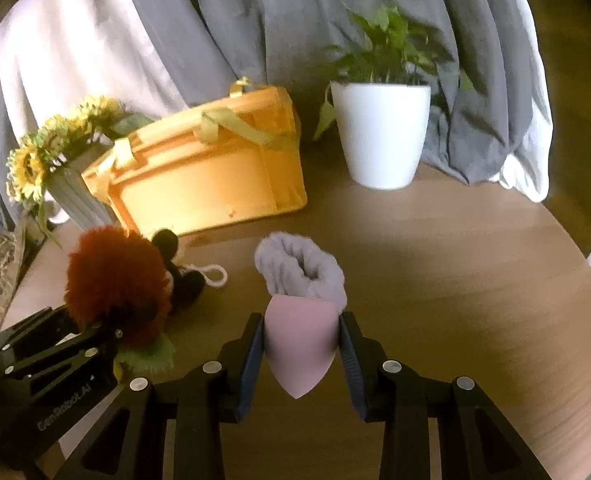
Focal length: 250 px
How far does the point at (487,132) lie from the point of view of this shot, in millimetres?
275 millimetres.
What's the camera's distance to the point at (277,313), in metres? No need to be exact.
0.11 metres.
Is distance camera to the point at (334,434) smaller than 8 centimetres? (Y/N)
N.
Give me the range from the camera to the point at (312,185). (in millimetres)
375 millimetres.
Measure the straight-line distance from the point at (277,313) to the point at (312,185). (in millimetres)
293 millimetres.
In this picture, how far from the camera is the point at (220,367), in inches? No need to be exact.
3 inches.
